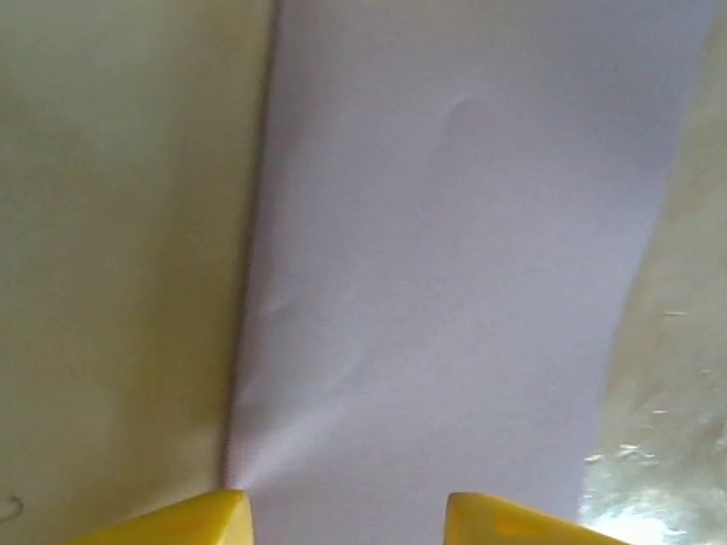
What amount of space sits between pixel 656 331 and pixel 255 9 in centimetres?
13.2

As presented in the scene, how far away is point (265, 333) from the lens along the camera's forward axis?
101mm

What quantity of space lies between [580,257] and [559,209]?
0.01 m

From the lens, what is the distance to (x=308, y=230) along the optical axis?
9.9 centimetres

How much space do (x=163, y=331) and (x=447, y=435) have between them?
6.7 cm

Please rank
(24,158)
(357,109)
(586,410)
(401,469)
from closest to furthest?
(24,158), (357,109), (401,469), (586,410)

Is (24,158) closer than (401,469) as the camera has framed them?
Yes

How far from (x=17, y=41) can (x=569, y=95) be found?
0.299 ft

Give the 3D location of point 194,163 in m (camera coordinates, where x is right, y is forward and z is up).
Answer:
(-0.022, 0.085, 0.014)

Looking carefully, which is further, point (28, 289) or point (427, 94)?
point (427, 94)

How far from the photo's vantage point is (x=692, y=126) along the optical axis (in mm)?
148

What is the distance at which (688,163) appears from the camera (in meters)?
0.15

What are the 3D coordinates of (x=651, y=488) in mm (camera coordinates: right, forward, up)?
(86, 201, -65)

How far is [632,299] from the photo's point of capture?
15.8cm

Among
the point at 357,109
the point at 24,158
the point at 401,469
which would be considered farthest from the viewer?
the point at 401,469

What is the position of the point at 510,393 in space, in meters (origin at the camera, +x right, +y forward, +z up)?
(0.031, 0.143, -0.026)

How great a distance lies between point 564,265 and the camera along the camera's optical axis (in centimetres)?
13.8

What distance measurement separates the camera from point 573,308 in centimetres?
14.5

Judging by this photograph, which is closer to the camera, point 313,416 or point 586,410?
point 313,416

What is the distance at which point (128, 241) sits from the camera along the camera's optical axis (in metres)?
0.08

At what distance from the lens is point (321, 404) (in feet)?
0.37

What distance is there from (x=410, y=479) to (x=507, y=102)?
0.242 ft

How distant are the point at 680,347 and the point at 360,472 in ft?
0.34
